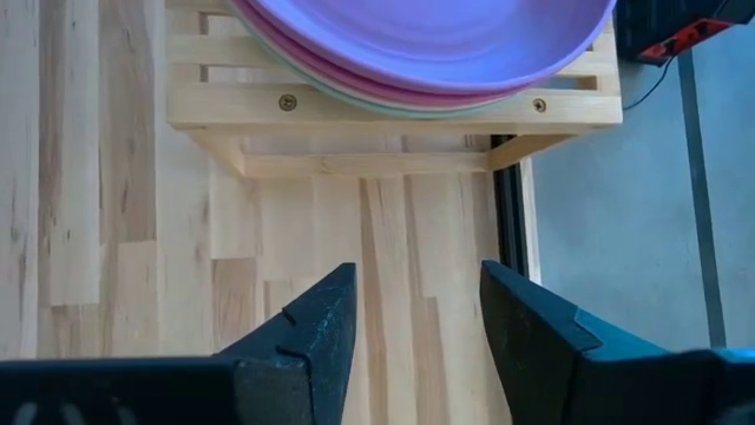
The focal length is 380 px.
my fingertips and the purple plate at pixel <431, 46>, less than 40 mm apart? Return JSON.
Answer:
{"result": false}
